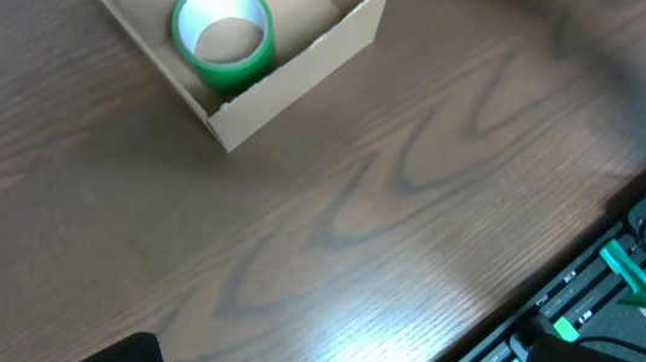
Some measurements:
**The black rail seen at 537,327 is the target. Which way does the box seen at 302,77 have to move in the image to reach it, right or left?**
Right

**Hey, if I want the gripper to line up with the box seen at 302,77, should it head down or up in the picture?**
Up

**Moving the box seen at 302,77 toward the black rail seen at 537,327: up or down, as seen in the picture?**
Down

